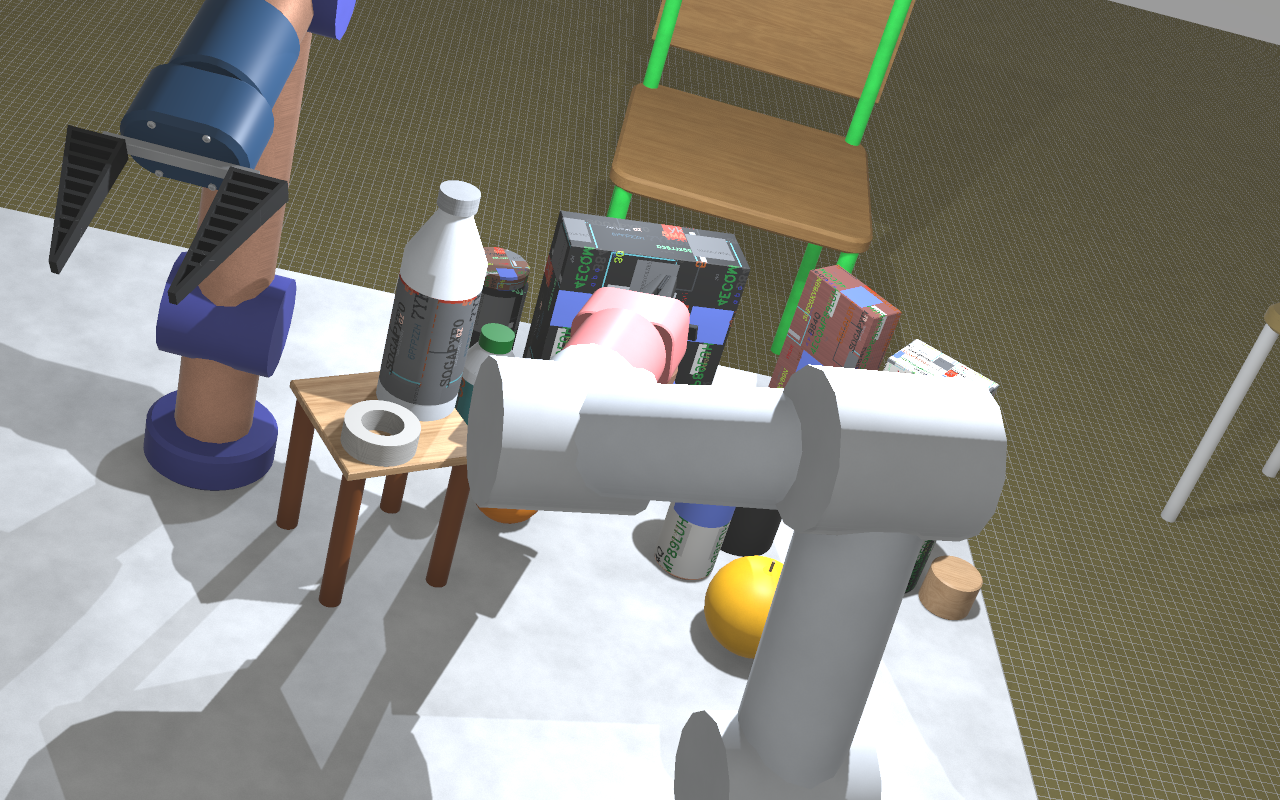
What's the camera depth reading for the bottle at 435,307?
1.16 m

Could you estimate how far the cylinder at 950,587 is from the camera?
1.39 m

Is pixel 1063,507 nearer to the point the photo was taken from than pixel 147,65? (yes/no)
Yes

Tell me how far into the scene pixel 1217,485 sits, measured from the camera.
3.15 m

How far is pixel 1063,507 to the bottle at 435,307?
2.02 m

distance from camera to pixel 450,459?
1.19 m

